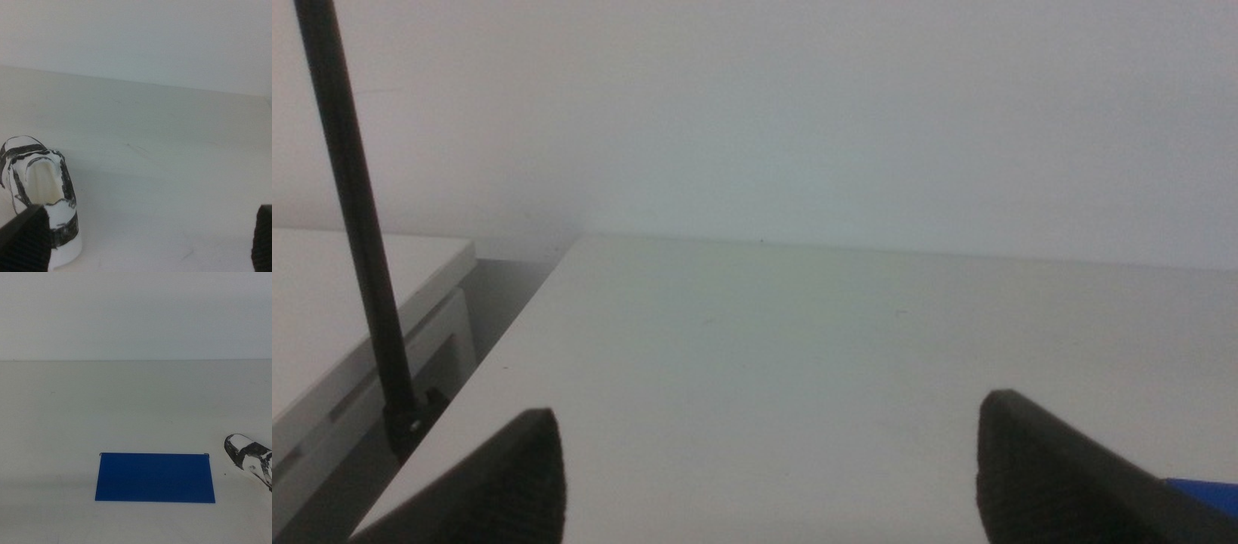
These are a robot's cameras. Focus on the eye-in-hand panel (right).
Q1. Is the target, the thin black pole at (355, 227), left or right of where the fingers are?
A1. Left.

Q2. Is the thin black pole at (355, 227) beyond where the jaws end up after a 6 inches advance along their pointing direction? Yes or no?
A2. Yes.

